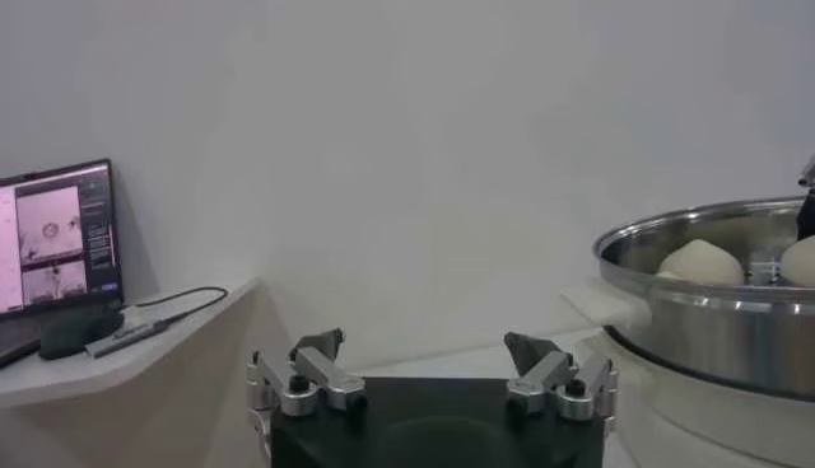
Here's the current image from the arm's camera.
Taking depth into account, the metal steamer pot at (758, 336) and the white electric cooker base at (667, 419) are 114mm apart.
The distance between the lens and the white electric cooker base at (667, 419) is 341mm.
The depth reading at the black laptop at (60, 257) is 723mm.
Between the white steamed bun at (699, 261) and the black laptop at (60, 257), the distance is 953mm.
